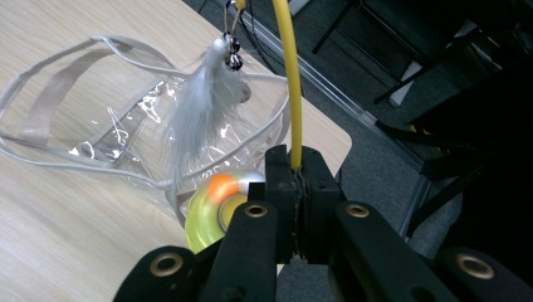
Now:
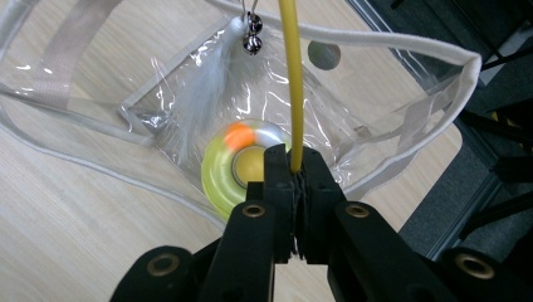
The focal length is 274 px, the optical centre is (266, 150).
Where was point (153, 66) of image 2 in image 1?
[109, 112]
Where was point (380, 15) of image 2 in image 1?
[305, 60]
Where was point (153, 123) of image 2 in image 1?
[113, 154]
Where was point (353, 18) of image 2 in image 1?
[257, 65]
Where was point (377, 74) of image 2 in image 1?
[280, 101]
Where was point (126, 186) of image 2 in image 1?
[93, 204]
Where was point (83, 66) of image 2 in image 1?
[54, 119]
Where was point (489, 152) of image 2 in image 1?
[415, 158]
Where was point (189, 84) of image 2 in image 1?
[138, 124]
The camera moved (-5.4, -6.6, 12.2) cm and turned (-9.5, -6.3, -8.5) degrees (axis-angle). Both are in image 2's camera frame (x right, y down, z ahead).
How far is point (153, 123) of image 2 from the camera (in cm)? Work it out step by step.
Same point in image 1: (113, 154)
Lens distortion: small
With the camera's turn undone = (113, 154) rotated by (9.5, 6.3, 8.5) degrees = (152, 90)
Parallax in y = 90 − 123 = -33 px
Pixels from centre = 90 − 150 = -60 px
Depth = (focal length × move down − pixels from centre × move ahead) / parallax = (274 × (-6.6) − (-60) × 12.2) / (-33) = (-1808.4 − (-732)) / (-33) = -1076.4 / (-33) = 32.6 cm
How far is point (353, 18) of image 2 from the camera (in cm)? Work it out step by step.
Same point in image 1: (257, 65)
Lens distortion: small
With the camera's turn undone = (257, 65) rotated by (9.5, 6.3, 8.5) degrees = (305, 13)
Parallax in x = 305 − 353 = -48 px
Pixels from centre = 305 − 266 = 39 px
Depth = (focal length × move right − pixels from centre × move ahead) / parallax = (274 × (-5.4) − 39 × 12.2) / (-48) = (-1479.6 − 475.8) / (-48) = -1955.4 / (-48) = 40.7 cm
